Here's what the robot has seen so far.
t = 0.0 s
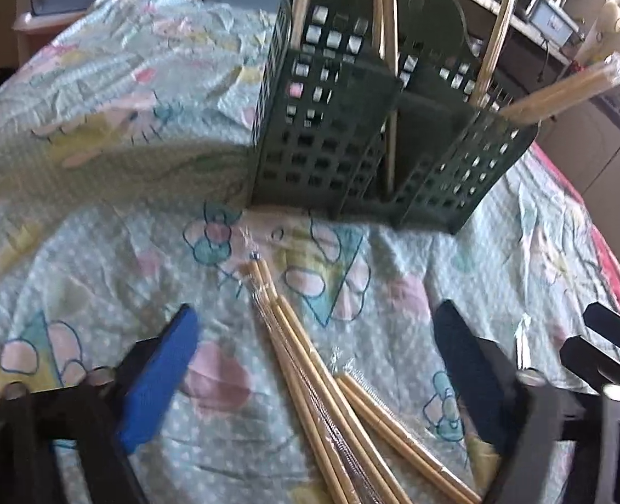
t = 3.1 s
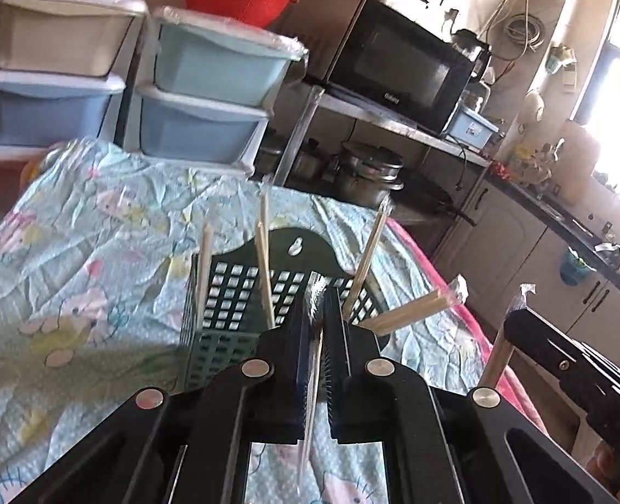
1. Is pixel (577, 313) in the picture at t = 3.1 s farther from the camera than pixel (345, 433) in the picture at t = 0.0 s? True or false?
true
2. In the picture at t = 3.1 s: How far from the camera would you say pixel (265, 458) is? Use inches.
about 10.3 inches
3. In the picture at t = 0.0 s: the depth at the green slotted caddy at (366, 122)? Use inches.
about 6.6 inches
